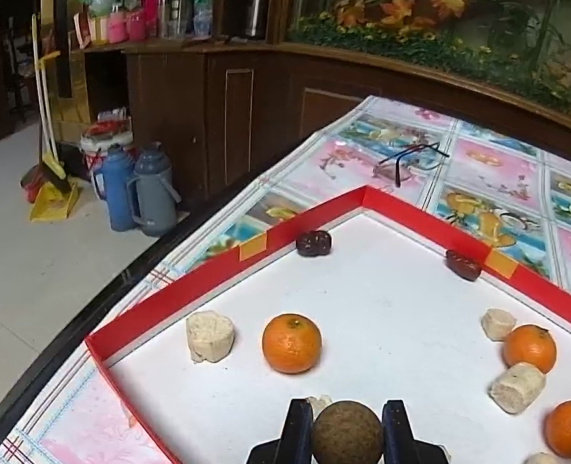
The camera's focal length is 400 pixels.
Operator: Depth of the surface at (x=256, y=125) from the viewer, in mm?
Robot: From where the picture was taken, the surface at (x=256, y=125) is about 1520 millimeters away.
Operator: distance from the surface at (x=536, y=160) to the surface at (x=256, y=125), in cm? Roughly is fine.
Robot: The surface at (x=256, y=125) lies at a distance from the surface at (x=536, y=160) of about 117 centimeters.
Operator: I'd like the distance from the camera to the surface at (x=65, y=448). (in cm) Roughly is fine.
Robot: The estimated depth of the surface at (x=65, y=448) from the camera is 16 centimeters.
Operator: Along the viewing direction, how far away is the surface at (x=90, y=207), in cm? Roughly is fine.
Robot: In camera coordinates, the surface at (x=90, y=207) has a depth of 178 centimeters.
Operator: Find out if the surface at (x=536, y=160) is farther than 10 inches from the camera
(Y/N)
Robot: Y
